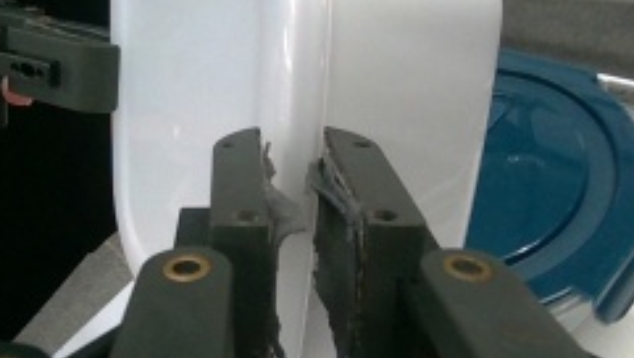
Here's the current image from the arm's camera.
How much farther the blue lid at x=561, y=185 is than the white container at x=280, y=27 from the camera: 11 cm.
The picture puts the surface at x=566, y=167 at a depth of 24 cm.
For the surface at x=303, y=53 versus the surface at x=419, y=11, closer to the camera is the surface at x=303, y=53.
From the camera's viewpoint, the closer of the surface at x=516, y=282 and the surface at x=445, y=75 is the surface at x=516, y=282.
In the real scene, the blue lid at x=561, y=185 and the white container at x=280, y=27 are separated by 16 cm, point to point.
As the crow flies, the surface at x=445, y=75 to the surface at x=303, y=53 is 6 cm.
